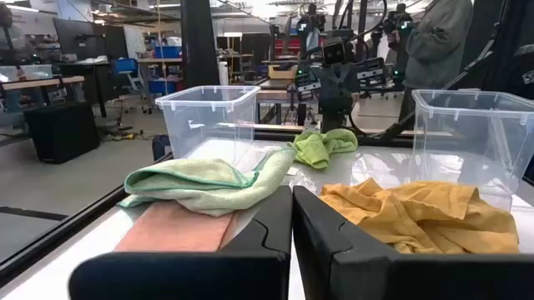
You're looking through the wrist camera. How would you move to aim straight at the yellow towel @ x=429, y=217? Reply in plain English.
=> Move 19.4 cm right and 13.9 cm down to align with the yellow towel @ x=429, y=217.
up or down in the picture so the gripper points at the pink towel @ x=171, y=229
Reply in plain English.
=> It's down.
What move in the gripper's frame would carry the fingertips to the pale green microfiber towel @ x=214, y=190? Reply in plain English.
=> In the end effector's own frame, reaching the pale green microfiber towel @ x=214, y=190 takes a move of 9.9 cm left, 15.0 cm down and 29.0 cm forward.
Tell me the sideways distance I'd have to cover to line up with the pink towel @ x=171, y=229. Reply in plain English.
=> Approximately 14.5 cm left.
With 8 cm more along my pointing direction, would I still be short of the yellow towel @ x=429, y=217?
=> Yes.
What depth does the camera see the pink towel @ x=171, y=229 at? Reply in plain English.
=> It's roughly 37.1 cm from the lens.
